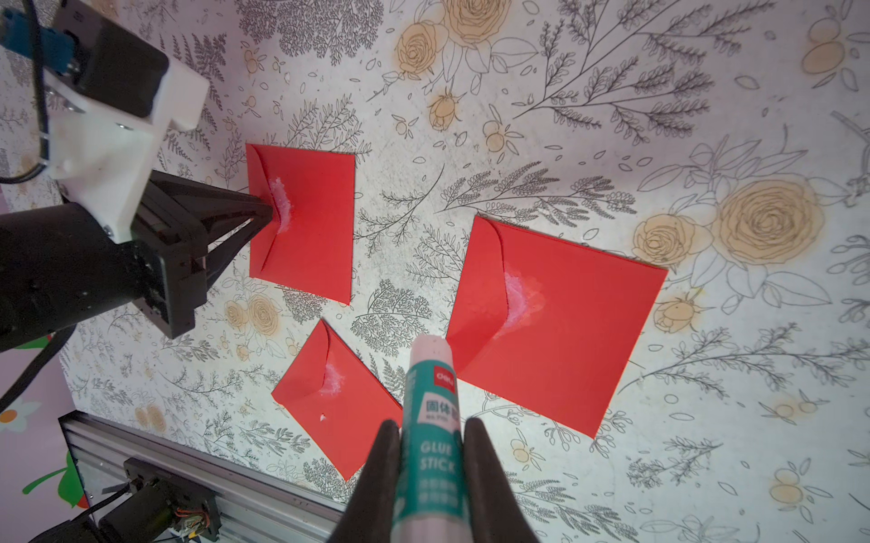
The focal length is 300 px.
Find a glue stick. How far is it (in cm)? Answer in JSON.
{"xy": [430, 512], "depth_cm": 6.0}
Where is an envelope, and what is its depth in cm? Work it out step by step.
Pixel: (554, 302)
Edges: (504, 398), (572, 243)
Size in pixels = √((572 - 504)² + (398 - 243)²) = 169 px
Actual size ≈ 10.9 cm
Depth = focal length · actual size / size in pixels = 300 · 10.9 / 169 = 19.3 cm
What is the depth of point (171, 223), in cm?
16.2
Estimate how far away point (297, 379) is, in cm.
29.0
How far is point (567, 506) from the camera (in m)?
0.213
